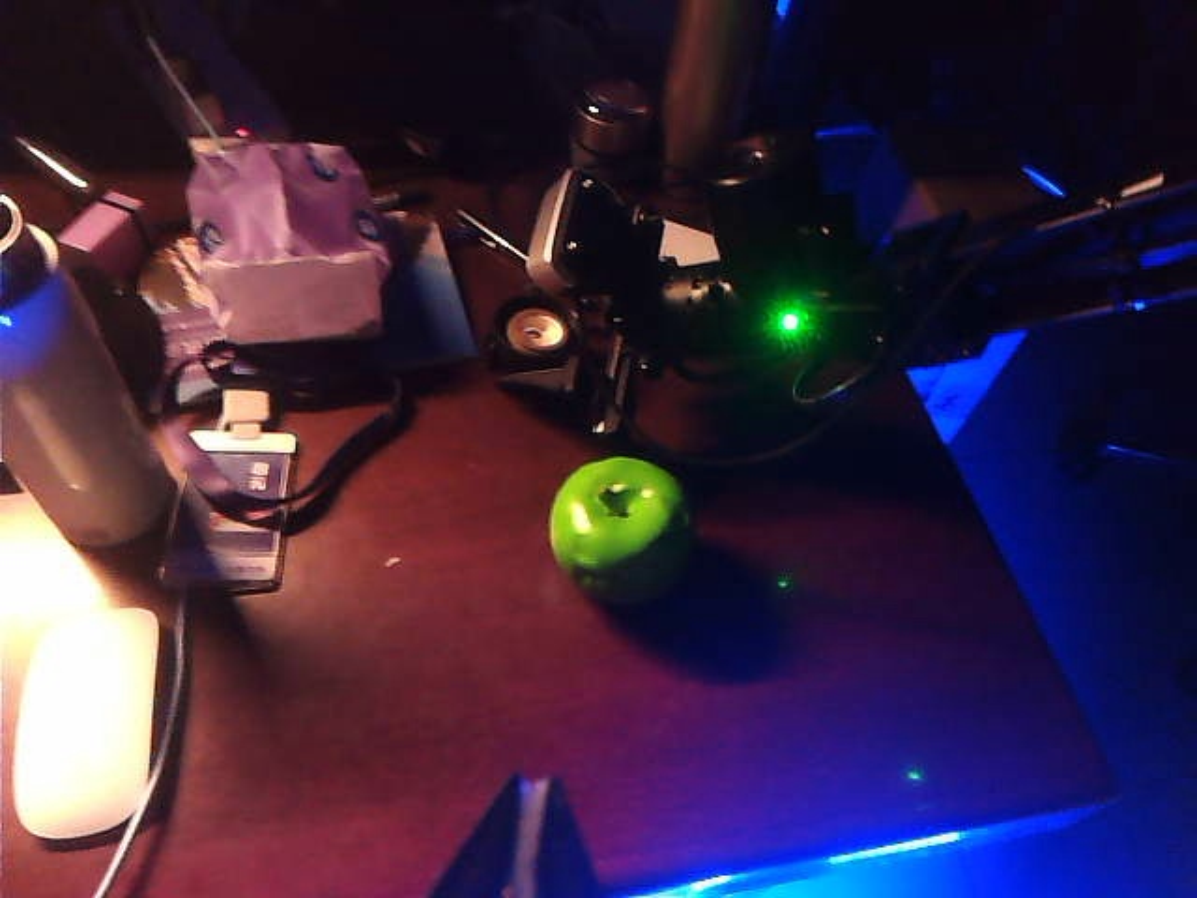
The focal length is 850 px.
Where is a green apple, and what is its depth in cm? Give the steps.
Pixel: (621, 530)
Endpoints: (620, 457), (620, 603)
Size in the image = 603 - 457 = 146 px
Actual size ≈ 8.1 cm
Depth = focal length · actual size / size in the image = 850 · 8.1 / 146 = 47.2 cm
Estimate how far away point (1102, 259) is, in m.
0.40
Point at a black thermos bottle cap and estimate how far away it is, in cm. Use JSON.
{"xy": [537, 337], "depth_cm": 55.6}
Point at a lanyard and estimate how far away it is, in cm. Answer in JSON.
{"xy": [333, 485], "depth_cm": 52.2}
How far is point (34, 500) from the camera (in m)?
0.49
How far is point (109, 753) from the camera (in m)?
0.41
